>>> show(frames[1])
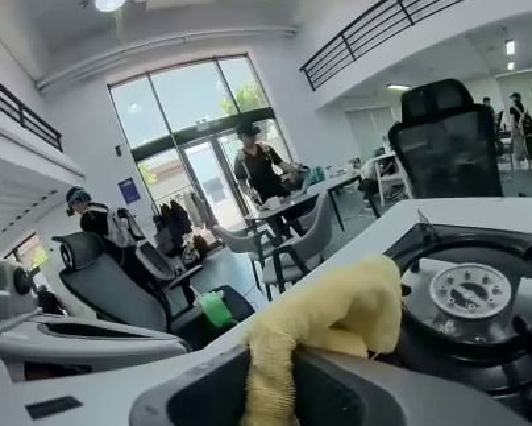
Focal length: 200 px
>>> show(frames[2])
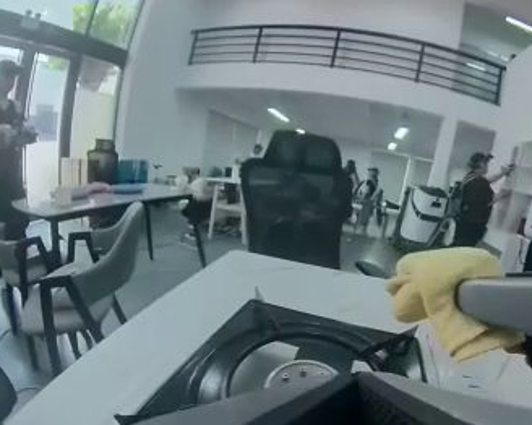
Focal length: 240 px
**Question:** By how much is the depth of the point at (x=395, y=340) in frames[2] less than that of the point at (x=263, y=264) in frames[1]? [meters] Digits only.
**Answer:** 1.28

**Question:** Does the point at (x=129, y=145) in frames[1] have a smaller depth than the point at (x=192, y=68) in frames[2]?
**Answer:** yes

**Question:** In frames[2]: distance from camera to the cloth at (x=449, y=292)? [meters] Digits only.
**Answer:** 0.12

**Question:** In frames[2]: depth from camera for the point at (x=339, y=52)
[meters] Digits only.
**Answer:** 3.82

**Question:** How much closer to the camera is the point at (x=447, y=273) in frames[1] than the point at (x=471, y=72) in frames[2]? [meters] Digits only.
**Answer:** 2.80

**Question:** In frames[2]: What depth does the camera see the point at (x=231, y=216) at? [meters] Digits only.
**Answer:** 3.56

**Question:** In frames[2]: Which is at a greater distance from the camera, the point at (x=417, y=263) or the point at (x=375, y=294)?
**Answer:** point at (x=375, y=294)

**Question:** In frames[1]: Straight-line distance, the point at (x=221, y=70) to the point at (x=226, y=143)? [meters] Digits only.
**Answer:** 1.90

